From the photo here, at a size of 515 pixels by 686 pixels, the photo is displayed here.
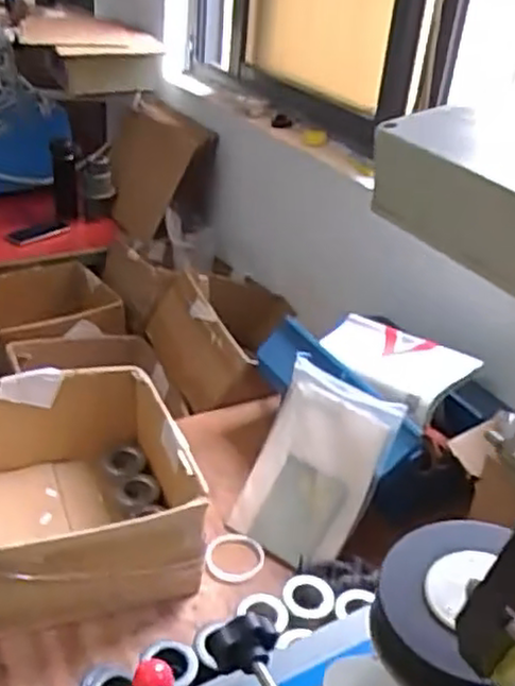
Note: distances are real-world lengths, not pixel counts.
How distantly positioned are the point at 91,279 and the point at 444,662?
132.5 centimetres

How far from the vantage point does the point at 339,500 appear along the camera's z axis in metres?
1.07

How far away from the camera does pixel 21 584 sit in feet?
2.77

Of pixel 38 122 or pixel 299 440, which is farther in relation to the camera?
pixel 38 122

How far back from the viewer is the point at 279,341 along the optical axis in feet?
3.93

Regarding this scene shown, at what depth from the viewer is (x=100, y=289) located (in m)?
1.62

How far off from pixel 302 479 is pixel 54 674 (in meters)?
0.44

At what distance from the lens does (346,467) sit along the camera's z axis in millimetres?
1072

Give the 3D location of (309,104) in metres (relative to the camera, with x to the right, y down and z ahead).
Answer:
(0.103, -0.490, 1.557)

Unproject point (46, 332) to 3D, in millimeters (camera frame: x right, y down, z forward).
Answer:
(-423, -19, 1440)

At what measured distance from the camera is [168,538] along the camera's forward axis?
0.89 metres

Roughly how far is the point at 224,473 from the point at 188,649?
0.41 meters

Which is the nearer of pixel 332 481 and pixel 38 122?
pixel 332 481

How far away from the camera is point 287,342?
1.19 metres

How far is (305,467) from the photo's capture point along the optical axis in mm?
1101

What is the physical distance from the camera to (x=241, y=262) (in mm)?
1731

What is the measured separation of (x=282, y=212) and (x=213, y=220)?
25.9 cm

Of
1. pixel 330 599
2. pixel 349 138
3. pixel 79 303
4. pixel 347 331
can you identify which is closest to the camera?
pixel 330 599

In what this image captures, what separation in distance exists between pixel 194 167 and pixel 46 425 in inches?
35.76

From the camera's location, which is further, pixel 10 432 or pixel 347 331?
pixel 347 331

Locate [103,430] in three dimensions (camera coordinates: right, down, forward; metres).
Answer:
(-0.243, 0.139, 1.138)

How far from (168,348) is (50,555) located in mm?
658

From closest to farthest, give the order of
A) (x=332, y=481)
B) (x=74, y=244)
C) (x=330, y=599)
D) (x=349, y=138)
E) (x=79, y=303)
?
(x=330, y=599) < (x=332, y=481) < (x=349, y=138) < (x=79, y=303) < (x=74, y=244)
